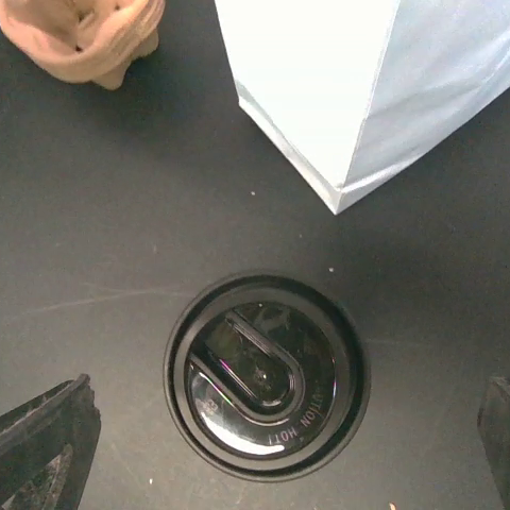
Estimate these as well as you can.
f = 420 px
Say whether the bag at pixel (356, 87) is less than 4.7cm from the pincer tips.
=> no
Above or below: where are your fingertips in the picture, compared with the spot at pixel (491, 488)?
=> above
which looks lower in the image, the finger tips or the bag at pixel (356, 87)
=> the finger tips
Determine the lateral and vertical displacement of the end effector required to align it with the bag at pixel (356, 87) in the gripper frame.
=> 2.3cm to the right / 6.1cm up
